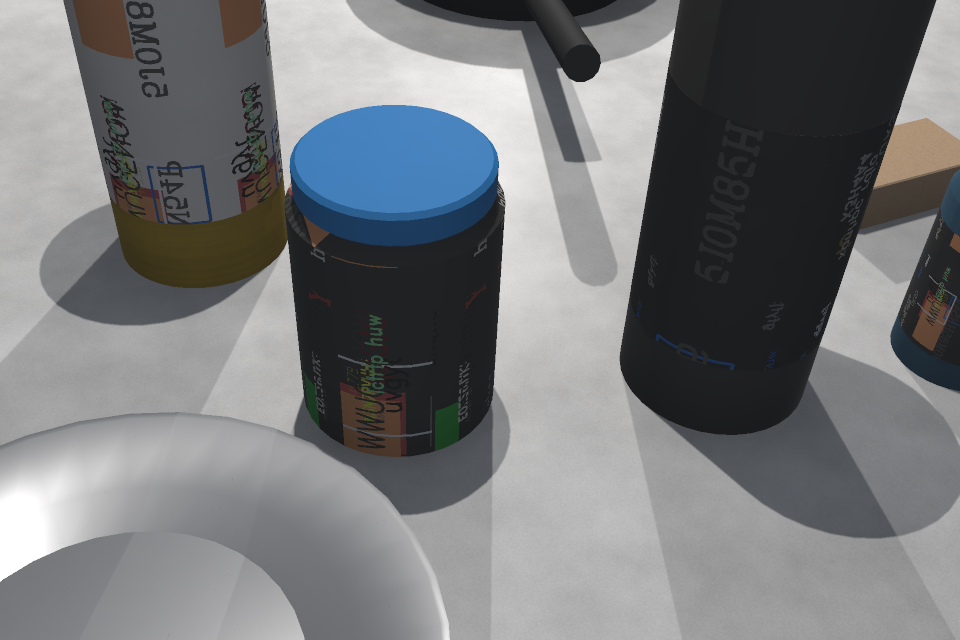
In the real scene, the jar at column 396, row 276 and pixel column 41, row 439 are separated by 6.7 in, point to point.
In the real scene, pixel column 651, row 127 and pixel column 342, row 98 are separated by 7.9 in, point to point.
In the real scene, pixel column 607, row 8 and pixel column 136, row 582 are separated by 22.5 in, point to point.
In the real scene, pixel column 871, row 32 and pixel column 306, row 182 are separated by 7.9 in, point to point.
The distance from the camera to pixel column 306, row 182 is 15.2 in.
